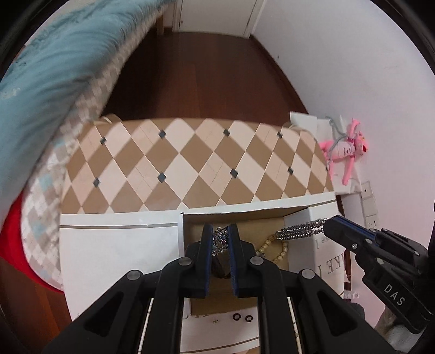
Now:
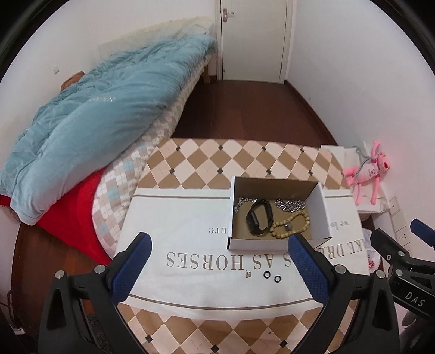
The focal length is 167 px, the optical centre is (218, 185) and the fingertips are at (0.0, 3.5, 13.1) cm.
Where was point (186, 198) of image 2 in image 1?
[120, 228]
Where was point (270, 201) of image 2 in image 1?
[238, 228]
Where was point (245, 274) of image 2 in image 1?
[211, 320]
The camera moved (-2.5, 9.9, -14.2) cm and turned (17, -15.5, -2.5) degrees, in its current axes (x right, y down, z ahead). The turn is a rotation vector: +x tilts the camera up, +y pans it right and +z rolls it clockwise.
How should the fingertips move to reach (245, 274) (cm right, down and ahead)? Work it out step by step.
Match in image 1: (211, 320)
Lens distortion: too large to triangulate
Depth by eye ~ 26.7 cm
Right of the camera ~ 4.8 cm
Down from the camera ~ 16.0 cm
From the fingertips = (right, down, depth) - fingertips = (4.8, 16.0, 26.7) - (0.0, 3.5, 13.1) = (4.8, 12.5, 13.6) cm
Between the fingers? no
